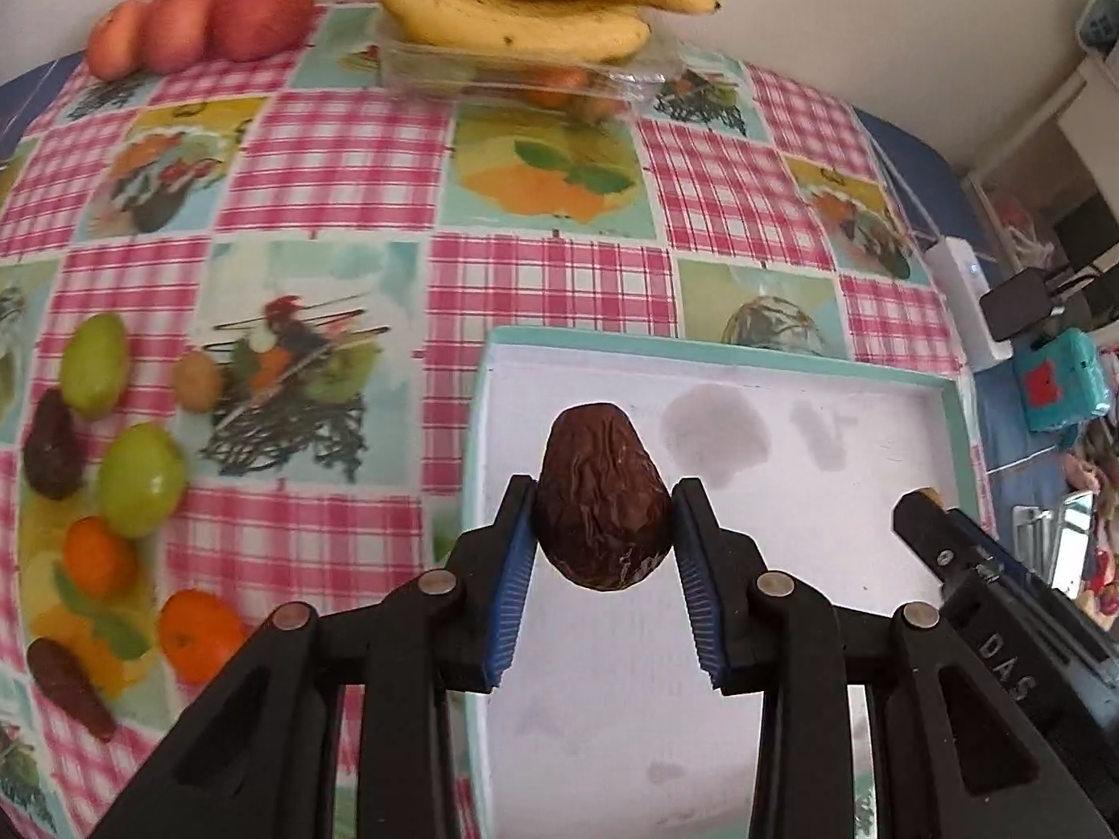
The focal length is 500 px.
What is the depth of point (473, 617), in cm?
7.2
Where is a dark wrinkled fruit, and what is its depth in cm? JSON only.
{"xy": [601, 510], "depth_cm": 10.3}
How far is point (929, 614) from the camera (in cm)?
6.2
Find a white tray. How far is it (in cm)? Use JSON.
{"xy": [606, 735], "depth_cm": 16.3}
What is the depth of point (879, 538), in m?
0.236
